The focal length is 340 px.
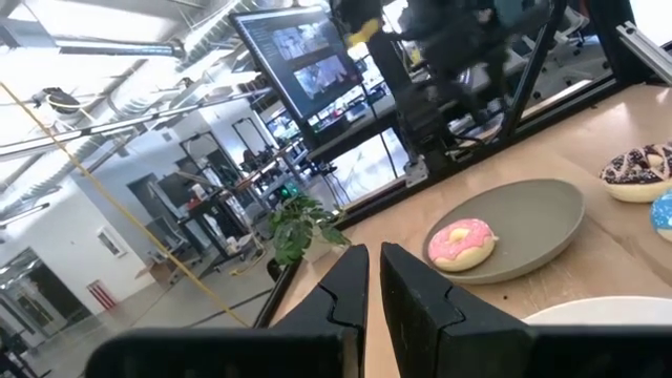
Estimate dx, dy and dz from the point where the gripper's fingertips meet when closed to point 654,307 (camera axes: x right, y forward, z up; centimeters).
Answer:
(20.8, 12.3, -6.0)

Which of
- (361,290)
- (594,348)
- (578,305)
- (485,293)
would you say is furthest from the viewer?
(485,293)

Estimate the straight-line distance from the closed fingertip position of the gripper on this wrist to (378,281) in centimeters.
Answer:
40.8

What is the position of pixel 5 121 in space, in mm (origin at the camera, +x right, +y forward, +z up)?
(-3171, 3207, 677)

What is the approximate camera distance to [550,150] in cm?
54.9

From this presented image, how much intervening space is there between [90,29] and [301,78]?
307.5 centimetres

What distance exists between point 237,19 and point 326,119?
0.42 m

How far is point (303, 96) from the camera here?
1184 millimetres

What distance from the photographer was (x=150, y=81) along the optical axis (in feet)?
13.34

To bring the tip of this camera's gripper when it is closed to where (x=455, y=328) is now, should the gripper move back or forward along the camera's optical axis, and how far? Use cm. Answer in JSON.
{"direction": "back", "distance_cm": 5.2}

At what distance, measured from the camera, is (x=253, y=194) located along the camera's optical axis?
13.221 ft

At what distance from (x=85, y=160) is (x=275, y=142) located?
2293mm

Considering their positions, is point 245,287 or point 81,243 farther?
point 81,243

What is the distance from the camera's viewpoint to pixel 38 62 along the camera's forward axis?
9.170ft

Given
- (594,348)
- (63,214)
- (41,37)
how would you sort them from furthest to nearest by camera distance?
(63,214), (41,37), (594,348)

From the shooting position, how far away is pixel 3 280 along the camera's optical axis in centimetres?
408.5

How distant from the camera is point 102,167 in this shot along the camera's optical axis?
4.16 metres

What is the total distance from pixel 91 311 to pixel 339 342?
583.0cm

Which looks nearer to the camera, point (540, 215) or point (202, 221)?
point (540, 215)

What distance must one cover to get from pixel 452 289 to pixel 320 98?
1.25 metres

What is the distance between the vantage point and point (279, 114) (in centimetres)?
445.5

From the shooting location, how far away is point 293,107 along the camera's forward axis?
1132 millimetres

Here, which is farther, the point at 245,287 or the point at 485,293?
the point at 245,287

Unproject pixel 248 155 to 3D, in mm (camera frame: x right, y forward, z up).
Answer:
(-1199, 4500, 483)

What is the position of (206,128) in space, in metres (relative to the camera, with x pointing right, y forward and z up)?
(-1.734, 4.433, 0.834)

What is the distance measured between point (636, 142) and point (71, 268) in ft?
18.44

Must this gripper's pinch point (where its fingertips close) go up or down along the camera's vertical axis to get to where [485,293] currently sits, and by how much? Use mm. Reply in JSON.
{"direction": "down", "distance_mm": 88}
